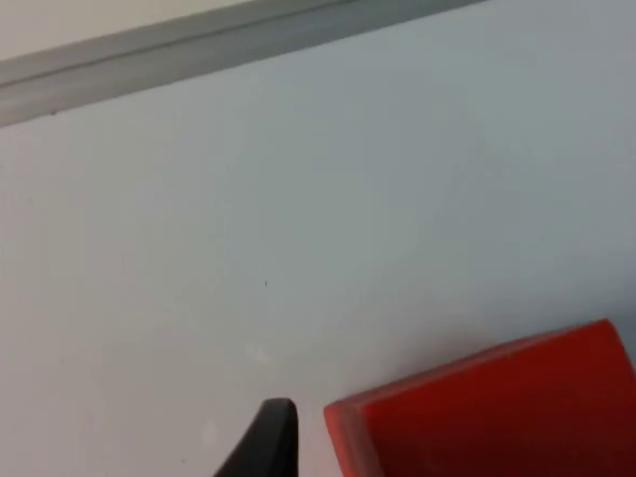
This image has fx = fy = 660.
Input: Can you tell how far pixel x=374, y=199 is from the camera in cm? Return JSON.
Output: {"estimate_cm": 18.3}
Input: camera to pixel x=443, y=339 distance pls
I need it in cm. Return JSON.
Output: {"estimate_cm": 17.5}
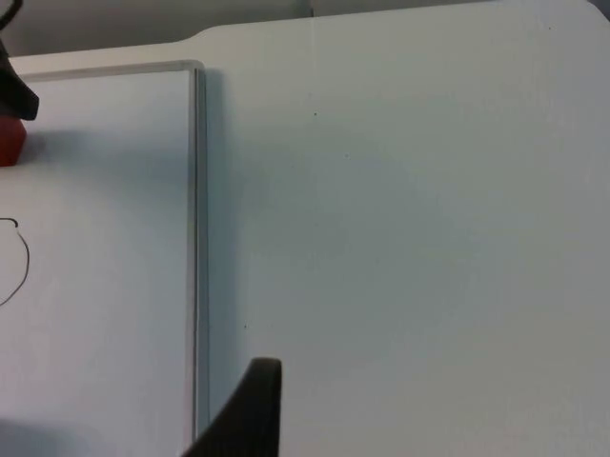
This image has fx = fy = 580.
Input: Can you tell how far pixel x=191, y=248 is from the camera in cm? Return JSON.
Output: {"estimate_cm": 47.9}
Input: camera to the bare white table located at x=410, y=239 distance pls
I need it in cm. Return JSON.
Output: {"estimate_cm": 48.1}
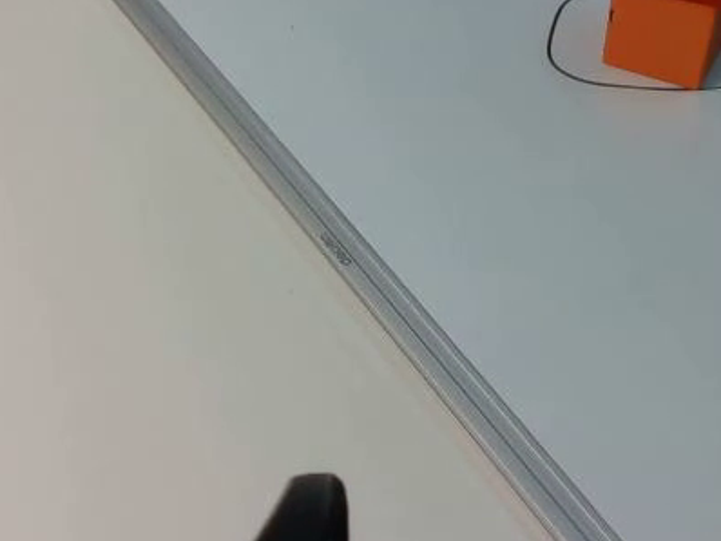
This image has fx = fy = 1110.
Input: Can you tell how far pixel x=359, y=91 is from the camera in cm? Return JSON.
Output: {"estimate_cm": 56.4}
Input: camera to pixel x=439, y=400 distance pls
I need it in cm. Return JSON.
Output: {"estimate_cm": 45.0}
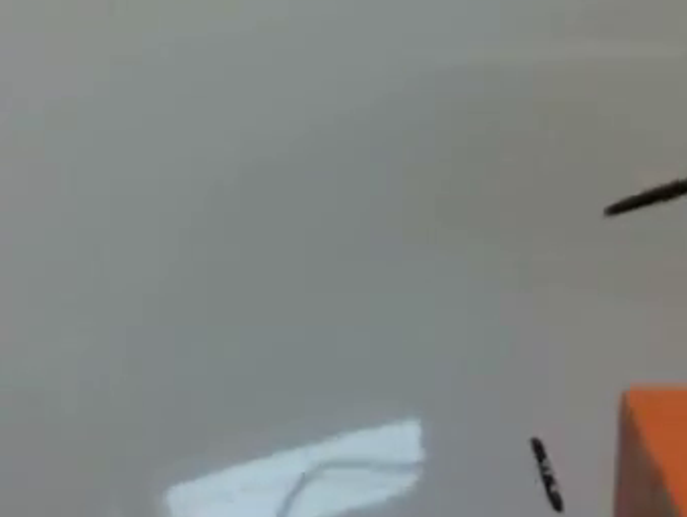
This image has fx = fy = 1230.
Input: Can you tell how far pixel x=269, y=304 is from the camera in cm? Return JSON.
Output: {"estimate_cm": 19.0}
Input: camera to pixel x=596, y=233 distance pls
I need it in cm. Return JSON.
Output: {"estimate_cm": 18.5}
